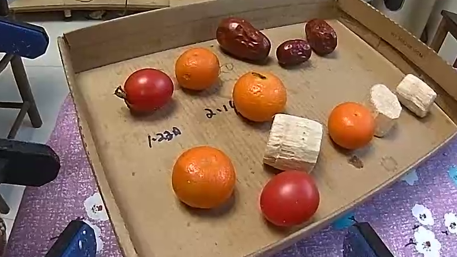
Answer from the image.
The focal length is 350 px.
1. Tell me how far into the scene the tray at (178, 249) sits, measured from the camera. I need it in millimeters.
176 millimeters
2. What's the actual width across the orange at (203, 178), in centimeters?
3.3 centimeters
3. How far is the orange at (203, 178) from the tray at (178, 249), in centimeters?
4.1 centimeters
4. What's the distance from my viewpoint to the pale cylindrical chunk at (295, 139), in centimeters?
19.7 centimeters
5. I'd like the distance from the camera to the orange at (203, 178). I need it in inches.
7.0 inches
